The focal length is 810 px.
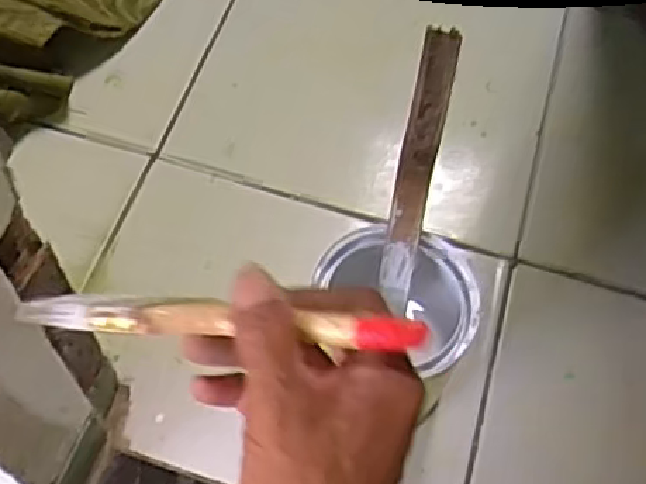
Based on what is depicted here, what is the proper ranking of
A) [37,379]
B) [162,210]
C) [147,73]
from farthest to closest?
[147,73], [162,210], [37,379]

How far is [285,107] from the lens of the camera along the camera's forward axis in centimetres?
71.6

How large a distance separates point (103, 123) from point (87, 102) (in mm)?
27

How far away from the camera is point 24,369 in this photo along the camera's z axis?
399mm

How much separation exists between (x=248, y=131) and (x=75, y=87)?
156 mm

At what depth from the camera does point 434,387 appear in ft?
1.957

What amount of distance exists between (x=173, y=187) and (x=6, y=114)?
14.6 centimetres

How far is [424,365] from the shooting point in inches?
19.28

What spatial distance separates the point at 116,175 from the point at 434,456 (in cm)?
34.1

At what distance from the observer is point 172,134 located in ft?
2.300

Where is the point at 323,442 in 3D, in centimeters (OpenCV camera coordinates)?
(0.0, 7.0, 28.3)

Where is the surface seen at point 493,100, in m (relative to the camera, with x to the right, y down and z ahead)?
(0.160, -0.133, 0.757)

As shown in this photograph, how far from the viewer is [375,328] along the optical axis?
0.298 meters

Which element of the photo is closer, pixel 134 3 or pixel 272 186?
pixel 272 186

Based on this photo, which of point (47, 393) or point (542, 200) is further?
point (542, 200)

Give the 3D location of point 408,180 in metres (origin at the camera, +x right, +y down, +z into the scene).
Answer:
(0.054, -0.038, 0.505)

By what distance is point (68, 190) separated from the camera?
66.1 centimetres

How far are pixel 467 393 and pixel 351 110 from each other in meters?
0.264

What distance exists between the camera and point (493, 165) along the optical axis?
71.1 centimetres

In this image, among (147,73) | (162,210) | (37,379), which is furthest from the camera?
(147,73)

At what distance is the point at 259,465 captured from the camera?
285 mm

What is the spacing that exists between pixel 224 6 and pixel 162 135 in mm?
160

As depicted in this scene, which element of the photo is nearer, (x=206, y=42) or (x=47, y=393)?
(x=47, y=393)
